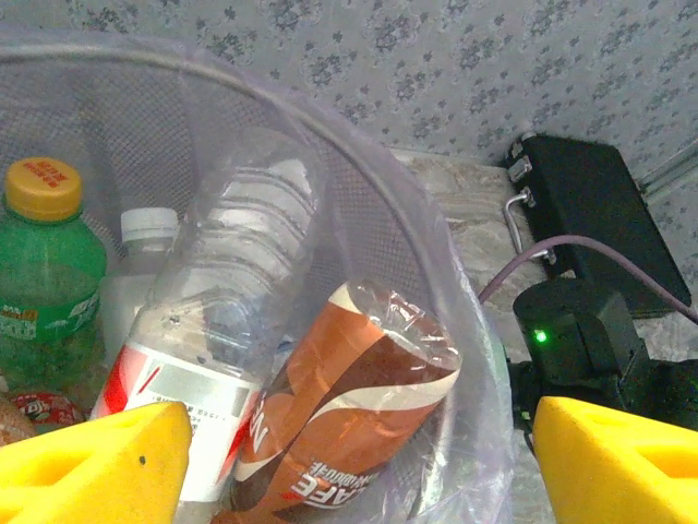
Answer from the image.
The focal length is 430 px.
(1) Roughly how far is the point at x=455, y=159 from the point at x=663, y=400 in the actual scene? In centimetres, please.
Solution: Around 47.4 centimetres.
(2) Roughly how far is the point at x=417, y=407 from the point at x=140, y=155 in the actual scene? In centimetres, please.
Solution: Around 20.8 centimetres.
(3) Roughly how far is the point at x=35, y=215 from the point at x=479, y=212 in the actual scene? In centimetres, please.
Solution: Around 55.7 centimetres.
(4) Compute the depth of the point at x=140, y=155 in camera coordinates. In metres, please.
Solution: Around 0.246 metres.
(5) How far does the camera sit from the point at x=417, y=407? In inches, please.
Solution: Around 6.0 inches.
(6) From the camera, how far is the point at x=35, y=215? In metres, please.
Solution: Around 0.200 metres.
